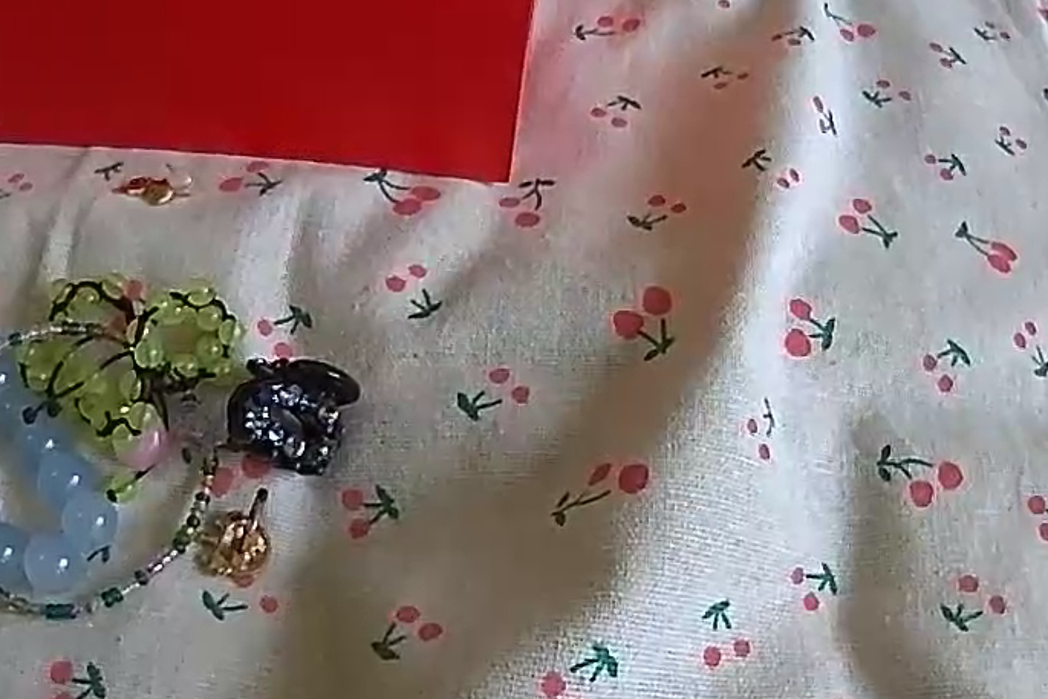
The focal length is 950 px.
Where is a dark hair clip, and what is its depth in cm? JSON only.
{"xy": [291, 413], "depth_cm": 17.5}
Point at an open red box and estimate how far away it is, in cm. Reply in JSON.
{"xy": [196, 46], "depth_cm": 18.4}
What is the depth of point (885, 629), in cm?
16.8
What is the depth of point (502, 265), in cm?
19.9
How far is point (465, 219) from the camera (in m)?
0.207
